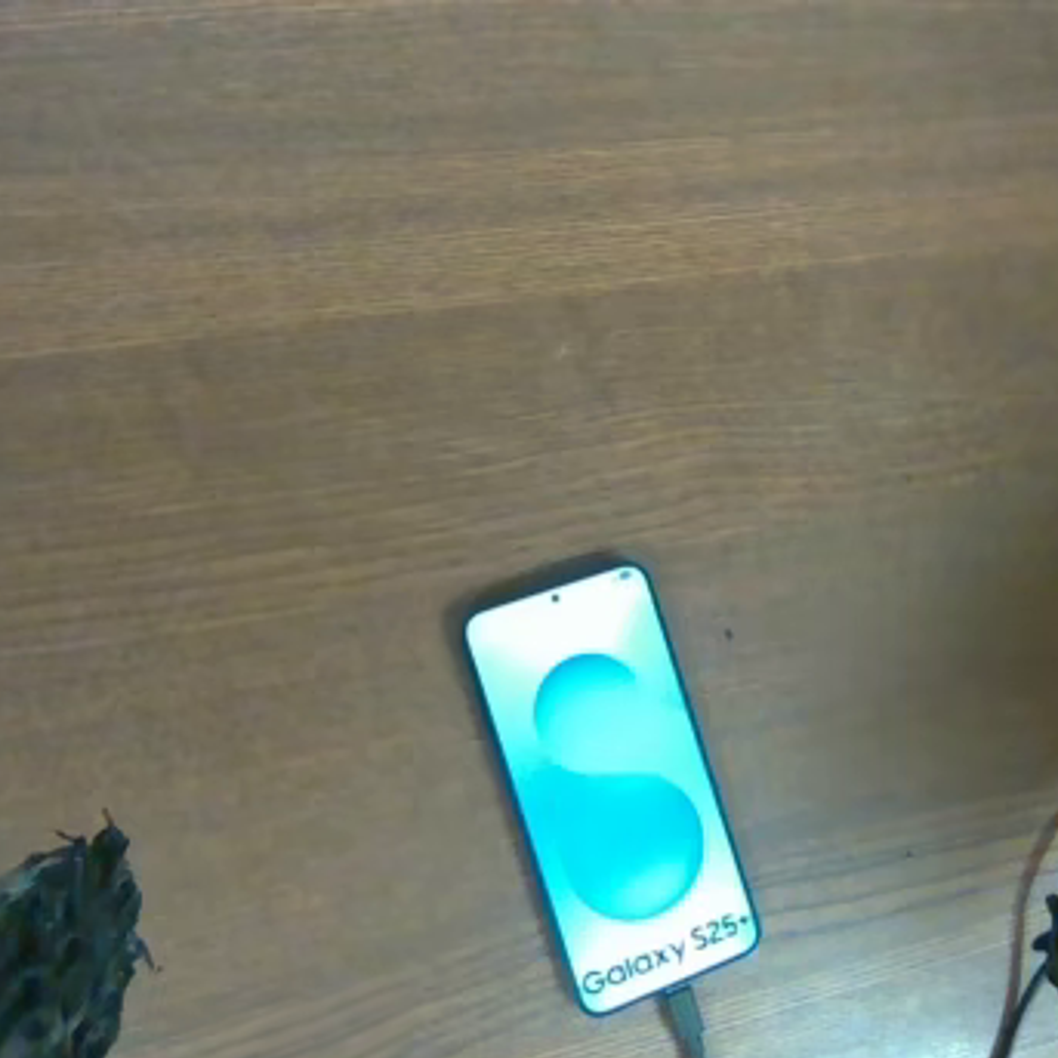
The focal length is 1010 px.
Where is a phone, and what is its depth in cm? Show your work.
Position in the image: (581, 683)
Endpoints: (548, 584), (675, 981)
Size in the image = sqrt((675 - 548)^2 + (981 - 584)^2) = 417 px
Physical size ≈ 15.7 cm
Distance = focal length * physical size / size in the image = 1010 * 15.7 / 417 = 38.0 cm
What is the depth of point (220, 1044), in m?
0.34
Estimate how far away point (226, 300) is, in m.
0.37
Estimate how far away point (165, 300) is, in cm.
36.2
